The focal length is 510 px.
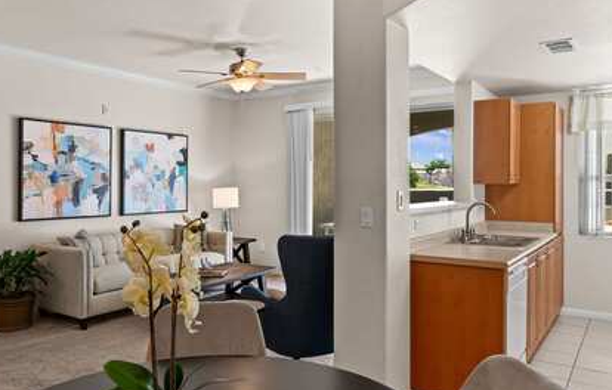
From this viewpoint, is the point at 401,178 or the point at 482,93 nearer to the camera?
the point at 401,178

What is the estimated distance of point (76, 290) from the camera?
4.73m

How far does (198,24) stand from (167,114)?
2.51 m

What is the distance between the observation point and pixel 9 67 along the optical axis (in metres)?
5.10

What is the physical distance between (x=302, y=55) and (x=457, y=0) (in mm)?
2637

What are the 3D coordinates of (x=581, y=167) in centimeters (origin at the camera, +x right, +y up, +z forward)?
(277, 27, 495)

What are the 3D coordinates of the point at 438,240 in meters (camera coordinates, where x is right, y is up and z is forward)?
(1.00, -0.34, 3.78)

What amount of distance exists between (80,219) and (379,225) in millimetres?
3996

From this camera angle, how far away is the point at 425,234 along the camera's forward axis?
356 centimetres

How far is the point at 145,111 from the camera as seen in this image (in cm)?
628

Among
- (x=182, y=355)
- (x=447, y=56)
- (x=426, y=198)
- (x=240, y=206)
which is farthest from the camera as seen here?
(x=240, y=206)

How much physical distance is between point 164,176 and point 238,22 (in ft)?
9.21

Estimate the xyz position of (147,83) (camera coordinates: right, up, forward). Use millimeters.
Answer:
(-1860, 1307, 6282)

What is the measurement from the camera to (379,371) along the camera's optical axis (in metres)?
2.74

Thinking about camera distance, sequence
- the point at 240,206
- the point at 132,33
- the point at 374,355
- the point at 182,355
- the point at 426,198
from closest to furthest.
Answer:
1. the point at 182,355
2. the point at 374,355
3. the point at 132,33
4. the point at 426,198
5. the point at 240,206

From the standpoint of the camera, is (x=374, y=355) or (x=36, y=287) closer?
(x=374, y=355)

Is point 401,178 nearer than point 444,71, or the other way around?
point 401,178

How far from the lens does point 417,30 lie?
3116mm

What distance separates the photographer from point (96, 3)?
3.83m

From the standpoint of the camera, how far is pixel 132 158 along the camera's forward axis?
6.09m

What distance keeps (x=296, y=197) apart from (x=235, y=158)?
1.25 metres

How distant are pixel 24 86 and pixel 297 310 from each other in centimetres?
384

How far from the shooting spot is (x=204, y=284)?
4.53 meters
